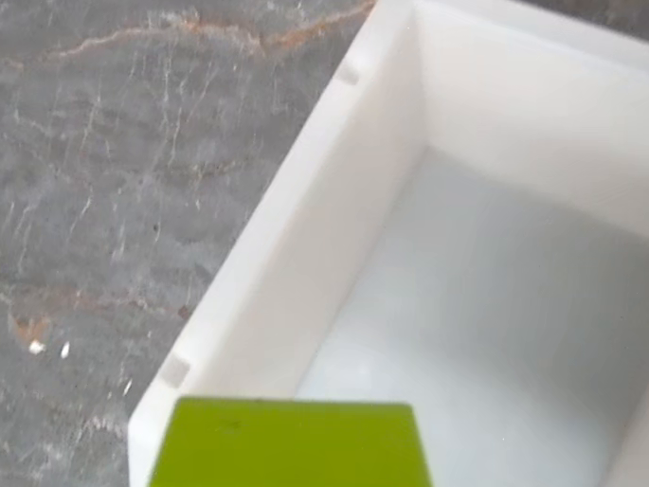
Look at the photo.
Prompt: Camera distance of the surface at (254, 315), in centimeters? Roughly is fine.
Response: 17 centimeters, roughly.

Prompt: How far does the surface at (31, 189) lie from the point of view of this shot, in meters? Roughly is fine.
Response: 0.29 meters or so.

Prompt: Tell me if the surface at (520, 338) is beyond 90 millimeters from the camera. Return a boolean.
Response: true

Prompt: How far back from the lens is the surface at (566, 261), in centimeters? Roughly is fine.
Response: The depth is 22 centimeters.

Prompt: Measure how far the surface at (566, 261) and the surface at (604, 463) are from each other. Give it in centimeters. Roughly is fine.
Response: Roughly 6 centimeters.

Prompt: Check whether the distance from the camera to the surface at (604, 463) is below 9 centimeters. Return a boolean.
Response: false

